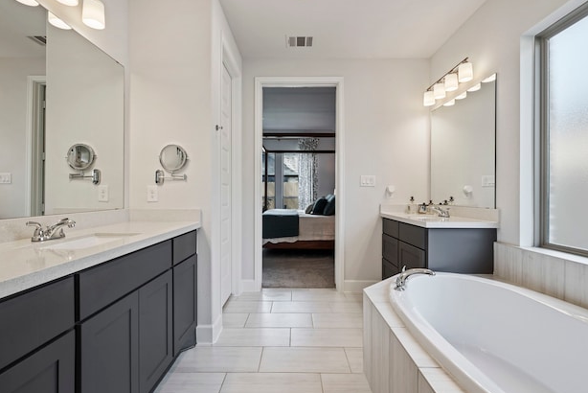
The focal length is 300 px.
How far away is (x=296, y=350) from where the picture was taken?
6.62 ft

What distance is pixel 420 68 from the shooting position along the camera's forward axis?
326 centimetres

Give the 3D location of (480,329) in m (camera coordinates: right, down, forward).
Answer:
(1.06, 0.76, 1.74)

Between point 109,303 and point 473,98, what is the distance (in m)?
2.83

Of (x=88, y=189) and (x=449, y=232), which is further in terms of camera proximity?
(x=449, y=232)

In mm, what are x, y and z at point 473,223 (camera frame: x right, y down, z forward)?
(1280, 194, 2166)

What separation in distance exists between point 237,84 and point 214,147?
4.04 feet

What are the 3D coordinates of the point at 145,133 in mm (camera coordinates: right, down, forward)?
(-1057, -446, 2120)

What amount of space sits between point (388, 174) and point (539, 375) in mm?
2141

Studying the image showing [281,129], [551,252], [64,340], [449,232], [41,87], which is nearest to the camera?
[64,340]

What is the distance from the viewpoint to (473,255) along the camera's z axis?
2184 millimetres

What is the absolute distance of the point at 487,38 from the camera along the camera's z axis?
228cm

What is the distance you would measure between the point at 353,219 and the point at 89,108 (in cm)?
250

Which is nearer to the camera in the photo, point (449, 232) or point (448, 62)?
point (449, 232)

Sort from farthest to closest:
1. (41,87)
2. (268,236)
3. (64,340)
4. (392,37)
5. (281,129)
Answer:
(281,129), (268,236), (392,37), (41,87), (64,340)

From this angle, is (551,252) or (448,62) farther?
(448,62)

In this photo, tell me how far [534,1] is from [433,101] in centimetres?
126

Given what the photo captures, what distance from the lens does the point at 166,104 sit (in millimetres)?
2114

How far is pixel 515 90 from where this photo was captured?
199 cm

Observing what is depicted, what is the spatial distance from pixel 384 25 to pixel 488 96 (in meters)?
1.06

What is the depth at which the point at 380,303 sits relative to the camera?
151 cm

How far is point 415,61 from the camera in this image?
3253 millimetres

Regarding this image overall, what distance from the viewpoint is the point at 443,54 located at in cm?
296
